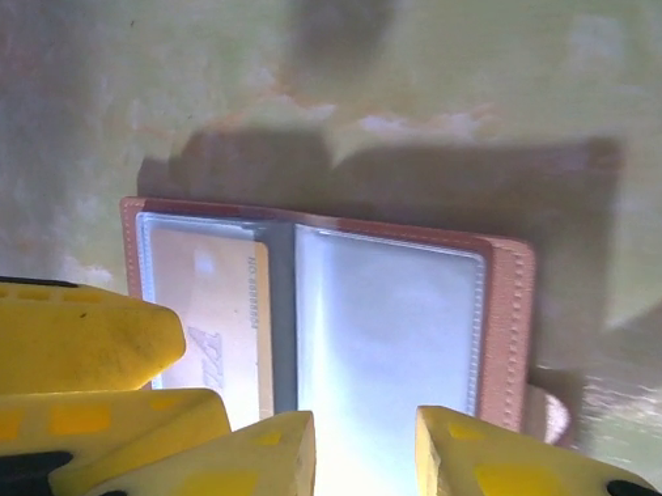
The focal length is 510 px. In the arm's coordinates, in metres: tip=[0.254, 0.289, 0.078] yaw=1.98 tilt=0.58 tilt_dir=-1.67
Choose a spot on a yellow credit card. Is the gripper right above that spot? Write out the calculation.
Yellow credit card: pixel (208, 305)
Where the gripper would land: (460, 337)
Gap right in the picture ≈ -0.090 m
Gap up in the picture ≈ -0.001 m
Picture right, in the arm's axes = (cos(yaw), sin(yaw)) = (cos(1.98), sin(1.98)) = (-0.398, 0.917)
Picture up, in the arm's axes = (-sin(yaw), cos(yaw)) = (-0.917, -0.398)
Move = gap right × picture right + gap up × picture up = -0.090 × (-0.398, 0.917) + (-0.001) × (-0.917, -0.398) = (0.037, -0.082) m
Target = tip + move = (0.254, 0.289) + (0.037, -0.082) = (0.291, 0.207) m
Distance to move = √(0.037² + (-0.082)²) = 0.090 m
Lined up (within 0.02 m)? 0.090 ≥ 0.02, so no
